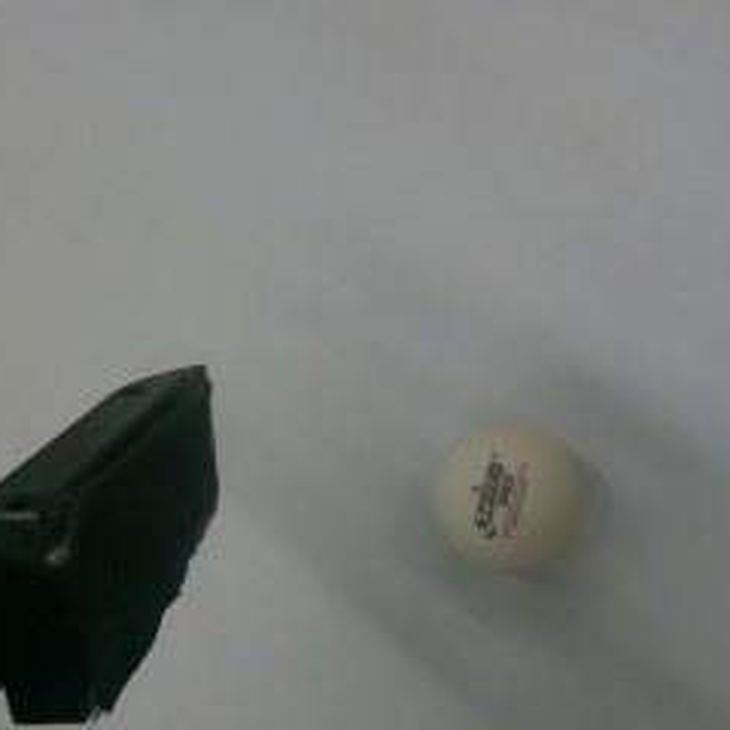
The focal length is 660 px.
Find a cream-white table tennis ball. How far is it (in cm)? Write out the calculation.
Position in the image: (509, 494)
Edges: (436, 495), (582, 495)
Apparent size = 582 - 436 = 146 px
Real size ~ 3.8 cm
Depth = focal length * real size / apparent size = 660 * 3.8 / 146 = 17.2 cm
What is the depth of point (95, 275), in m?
0.244
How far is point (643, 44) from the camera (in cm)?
29.2
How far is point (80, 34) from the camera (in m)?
0.305
